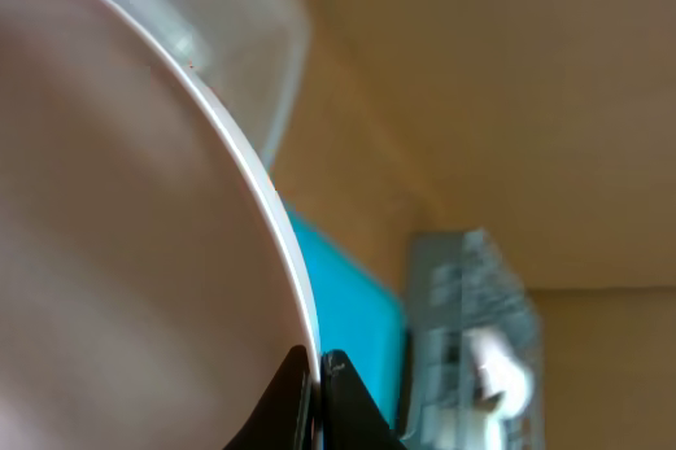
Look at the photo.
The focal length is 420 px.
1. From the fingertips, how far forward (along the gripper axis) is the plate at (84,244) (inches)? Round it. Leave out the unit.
1
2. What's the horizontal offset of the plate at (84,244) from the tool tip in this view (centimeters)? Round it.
left 6
